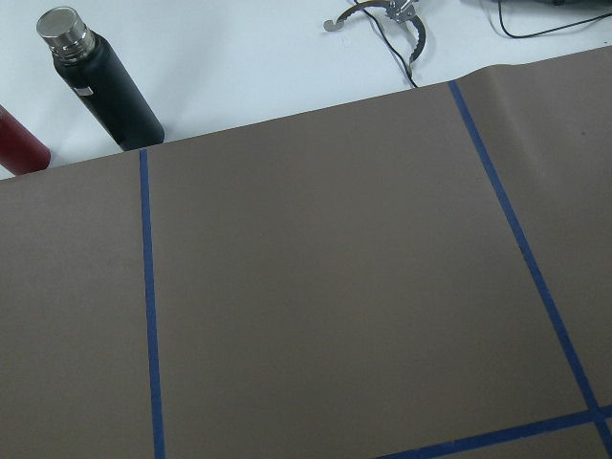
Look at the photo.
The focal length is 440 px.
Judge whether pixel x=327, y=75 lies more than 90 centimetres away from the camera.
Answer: No.
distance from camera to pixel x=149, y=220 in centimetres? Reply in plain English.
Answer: The camera is 51.7 centimetres from pixel x=149, y=220.
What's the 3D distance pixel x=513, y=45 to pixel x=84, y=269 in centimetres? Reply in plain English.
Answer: It's about 70.1 centimetres.
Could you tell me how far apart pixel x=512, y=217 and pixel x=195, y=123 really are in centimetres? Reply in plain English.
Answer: Roughly 46.9 centimetres in a straight line.
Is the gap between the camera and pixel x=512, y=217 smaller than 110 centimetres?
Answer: Yes.
